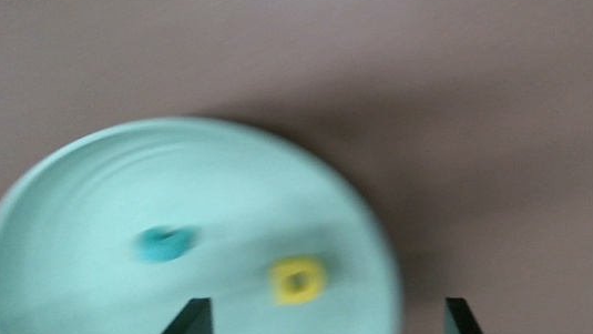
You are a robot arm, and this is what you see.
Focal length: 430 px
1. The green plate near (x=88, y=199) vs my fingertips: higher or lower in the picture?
The green plate near (x=88, y=199) is higher in the picture.
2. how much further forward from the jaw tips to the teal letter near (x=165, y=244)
I'd say 2 inches.
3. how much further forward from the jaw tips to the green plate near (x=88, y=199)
I'd say 2 inches.
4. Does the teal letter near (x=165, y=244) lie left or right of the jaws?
Left, as far as I can tell.
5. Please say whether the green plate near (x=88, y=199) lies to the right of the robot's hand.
Nope
